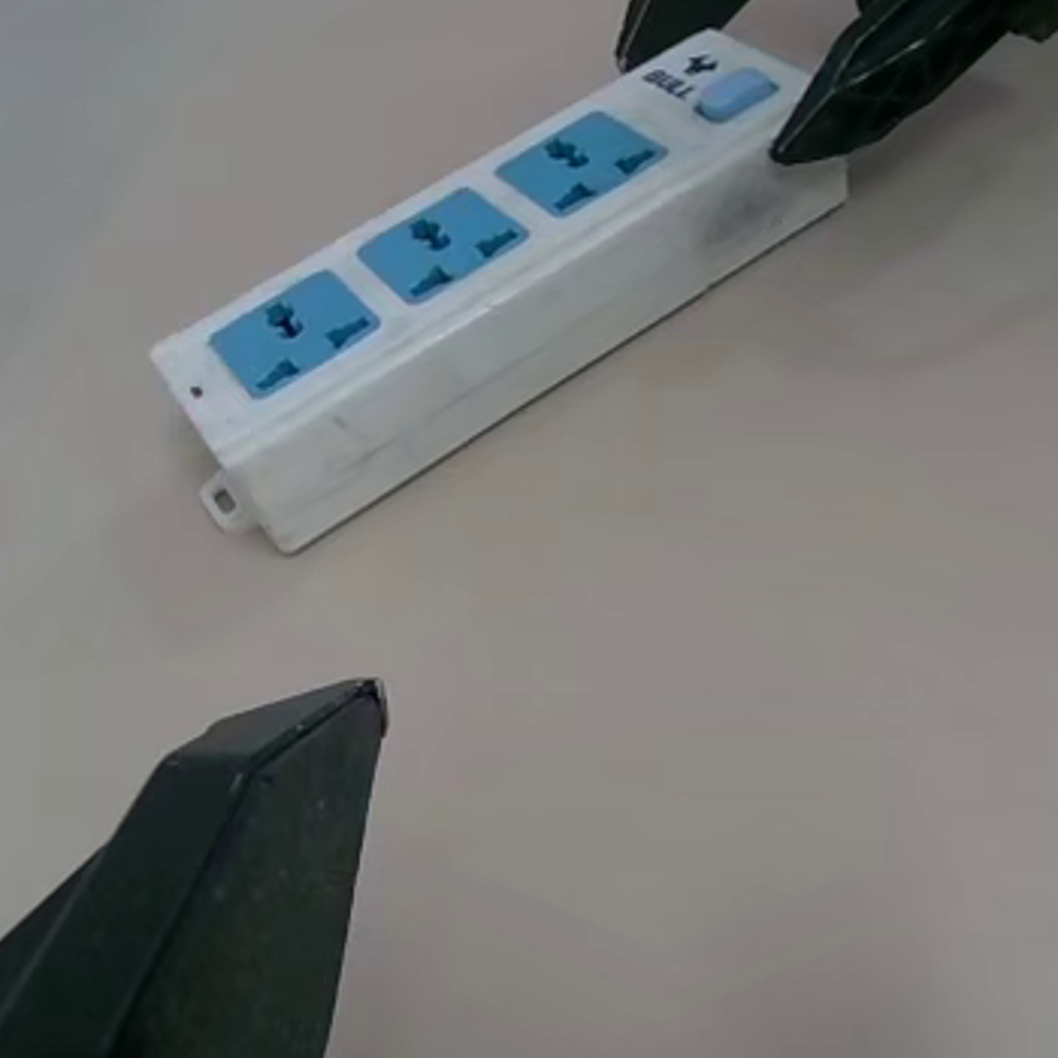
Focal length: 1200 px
how far away is the blue switch at x=745, y=86 from the camera in this shot
[centimetres] Use a full sentence.
Answer: The z-distance from the camera to the blue switch at x=745, y=86 is 28.8 cm.
Please estimate the real-world length of the white charger at x=436, y=318, taking its longest visible dimension. [centimetres] Use a full sentence.
Answer: In real life, the white charger at x=436, y=318 is about 15.4 cm long.
